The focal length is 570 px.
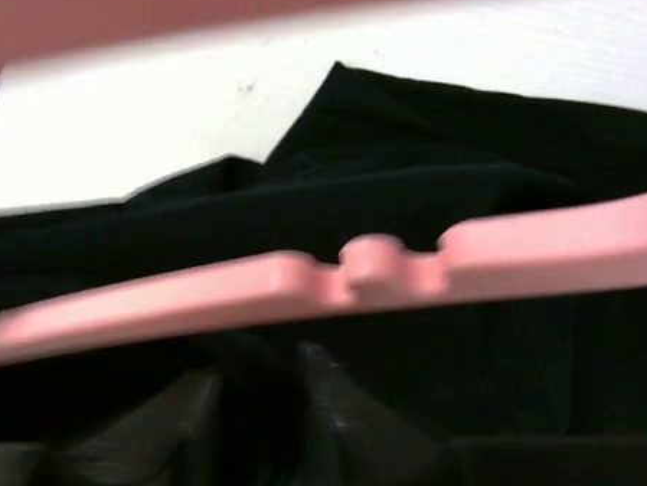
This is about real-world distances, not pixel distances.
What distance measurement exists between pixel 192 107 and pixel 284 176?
12.9 cm

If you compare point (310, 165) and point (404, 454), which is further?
point (310, 165)

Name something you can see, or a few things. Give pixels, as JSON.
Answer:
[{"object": "t-shirt", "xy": [255, 394]}]

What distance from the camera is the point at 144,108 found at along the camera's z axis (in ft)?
1.468

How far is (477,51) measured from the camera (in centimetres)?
34.9

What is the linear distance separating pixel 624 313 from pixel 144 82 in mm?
373

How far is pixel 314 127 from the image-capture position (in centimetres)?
36.3

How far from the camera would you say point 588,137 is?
12.07 inches

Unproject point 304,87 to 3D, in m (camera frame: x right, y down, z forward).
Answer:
(-0.014, -0.105, 0.392)

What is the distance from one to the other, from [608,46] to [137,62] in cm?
33.8

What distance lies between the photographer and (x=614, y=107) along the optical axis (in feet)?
1.003

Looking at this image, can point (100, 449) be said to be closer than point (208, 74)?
Yes

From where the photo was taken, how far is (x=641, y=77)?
31.1cm

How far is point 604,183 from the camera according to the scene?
296 mm

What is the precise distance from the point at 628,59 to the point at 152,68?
12.99 inches

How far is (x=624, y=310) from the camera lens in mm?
275

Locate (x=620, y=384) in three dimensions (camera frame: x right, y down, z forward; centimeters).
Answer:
(13.4, 6.5, 26.8)

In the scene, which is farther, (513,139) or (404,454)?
(513,139)
